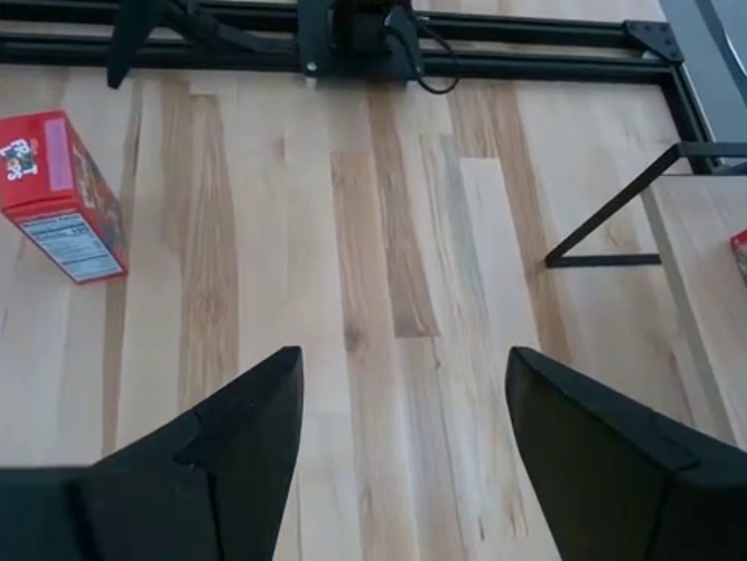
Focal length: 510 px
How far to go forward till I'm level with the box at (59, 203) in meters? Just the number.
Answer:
0.213
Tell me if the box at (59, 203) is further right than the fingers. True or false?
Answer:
false
